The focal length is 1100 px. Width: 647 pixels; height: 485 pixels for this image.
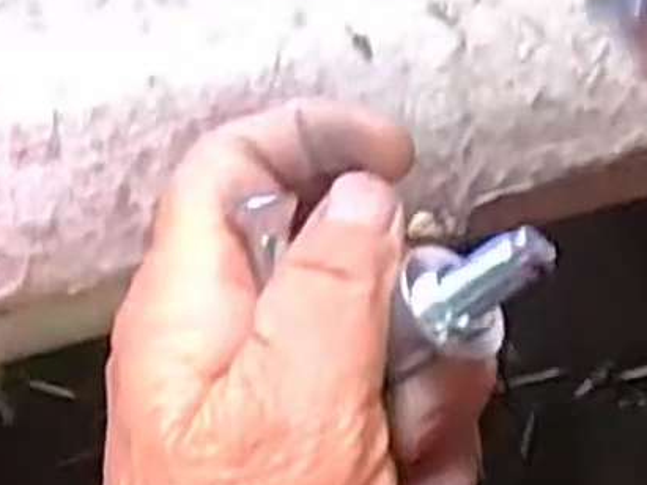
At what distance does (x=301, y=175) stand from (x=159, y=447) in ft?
0.211

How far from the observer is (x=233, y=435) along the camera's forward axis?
173mm

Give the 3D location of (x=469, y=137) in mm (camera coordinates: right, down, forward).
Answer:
(31, -22, 240)

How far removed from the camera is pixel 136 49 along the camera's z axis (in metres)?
0.232

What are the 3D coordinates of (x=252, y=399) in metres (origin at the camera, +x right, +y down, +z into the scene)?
(-0.011, 0.025, 0.175)

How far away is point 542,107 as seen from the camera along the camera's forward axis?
244mm

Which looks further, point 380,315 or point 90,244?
point 90,244

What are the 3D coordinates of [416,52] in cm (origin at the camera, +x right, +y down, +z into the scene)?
(2.0, -4.1, 24.1)

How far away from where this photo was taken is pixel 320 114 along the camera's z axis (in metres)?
0.213

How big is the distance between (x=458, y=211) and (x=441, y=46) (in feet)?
0.117

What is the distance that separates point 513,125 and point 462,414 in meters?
0.069

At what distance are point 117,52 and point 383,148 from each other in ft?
0.209

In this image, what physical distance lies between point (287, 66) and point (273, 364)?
0.259ft

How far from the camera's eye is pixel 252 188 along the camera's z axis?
0.689 ft

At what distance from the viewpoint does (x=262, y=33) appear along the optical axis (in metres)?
0.238

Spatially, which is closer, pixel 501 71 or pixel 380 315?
pixel 380 315

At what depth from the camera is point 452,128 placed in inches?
9.41

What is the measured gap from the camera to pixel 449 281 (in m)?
0.190

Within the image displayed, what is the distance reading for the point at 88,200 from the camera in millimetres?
222
